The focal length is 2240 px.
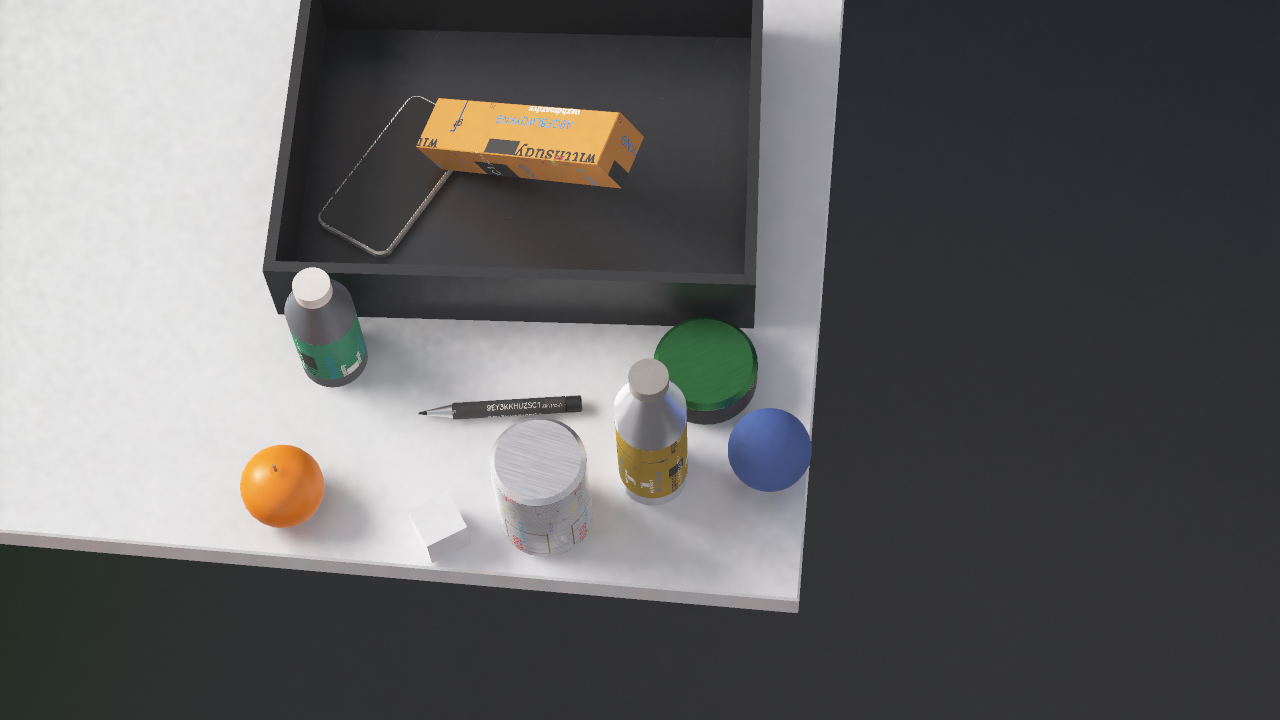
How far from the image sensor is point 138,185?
194.6 cm

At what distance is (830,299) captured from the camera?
2770 mm

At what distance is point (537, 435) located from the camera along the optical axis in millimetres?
1706

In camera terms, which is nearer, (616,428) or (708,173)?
(616,428)

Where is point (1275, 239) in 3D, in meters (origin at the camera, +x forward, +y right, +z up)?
(2.792, 0.791, 0.150)

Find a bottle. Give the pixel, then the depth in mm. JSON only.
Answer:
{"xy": [325, 329], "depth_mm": 1771}

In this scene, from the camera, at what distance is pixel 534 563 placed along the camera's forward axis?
1.777 meters

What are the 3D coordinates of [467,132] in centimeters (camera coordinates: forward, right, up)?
(187.8, -14.4, 19.1)

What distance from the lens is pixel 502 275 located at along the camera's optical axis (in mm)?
1810

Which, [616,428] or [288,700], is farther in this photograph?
[288,700]

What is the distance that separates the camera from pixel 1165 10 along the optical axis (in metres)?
2.953

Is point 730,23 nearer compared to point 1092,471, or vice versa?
point 730,23

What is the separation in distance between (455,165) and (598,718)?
853 mm

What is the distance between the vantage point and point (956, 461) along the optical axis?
2.666 metres

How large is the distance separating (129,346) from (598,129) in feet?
1.434

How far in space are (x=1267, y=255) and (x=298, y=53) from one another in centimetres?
138.4

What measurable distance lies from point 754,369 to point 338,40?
1.658ft

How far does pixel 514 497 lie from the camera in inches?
66.35
